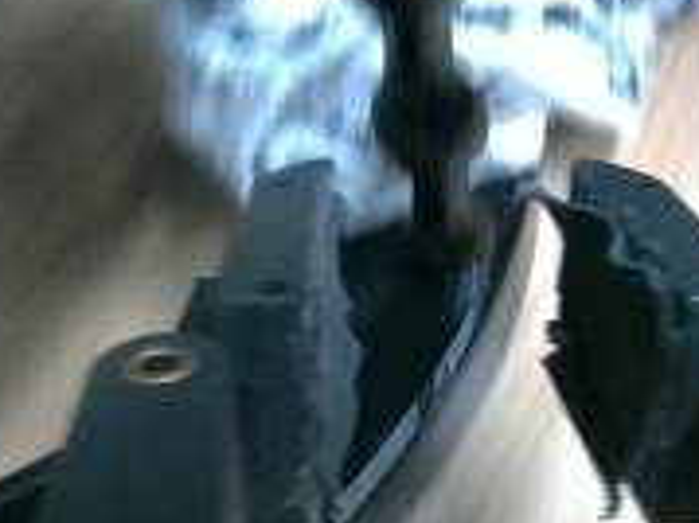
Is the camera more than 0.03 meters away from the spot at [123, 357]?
Yes.
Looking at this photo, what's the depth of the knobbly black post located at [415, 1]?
0.082 meters.
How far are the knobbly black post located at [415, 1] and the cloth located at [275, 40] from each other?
0.083 meters.
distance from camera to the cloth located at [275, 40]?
0.161 meters.
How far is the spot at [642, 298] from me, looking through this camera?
0.080 meters.
